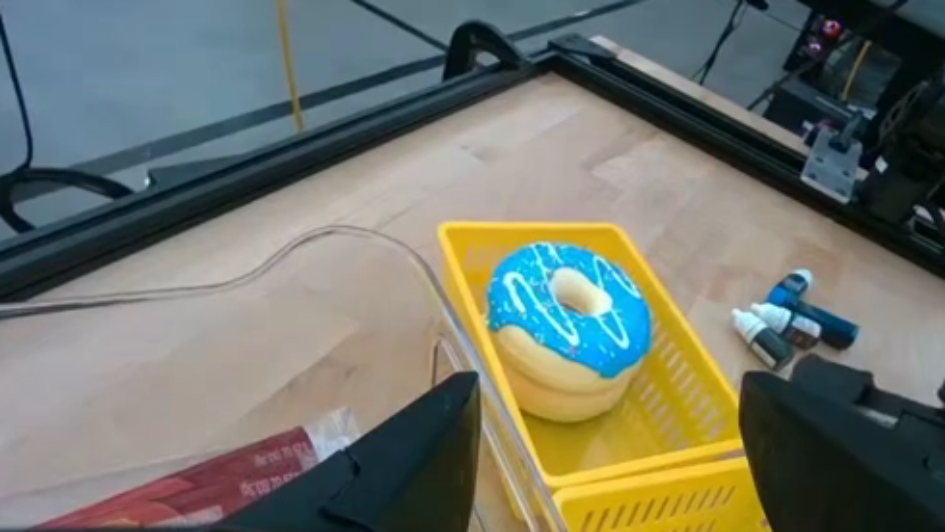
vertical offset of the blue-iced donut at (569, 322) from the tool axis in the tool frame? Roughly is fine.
Shift 6 centimeters down.
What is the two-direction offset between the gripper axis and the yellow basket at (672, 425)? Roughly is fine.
Move the gripper 5 centimeters to the right and 12 centimeters down.
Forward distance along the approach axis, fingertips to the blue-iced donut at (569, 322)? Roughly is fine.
I'd say 16 centimeters.
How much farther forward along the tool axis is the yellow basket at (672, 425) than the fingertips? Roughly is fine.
Roughly 17 centimeters ahead of the tips.
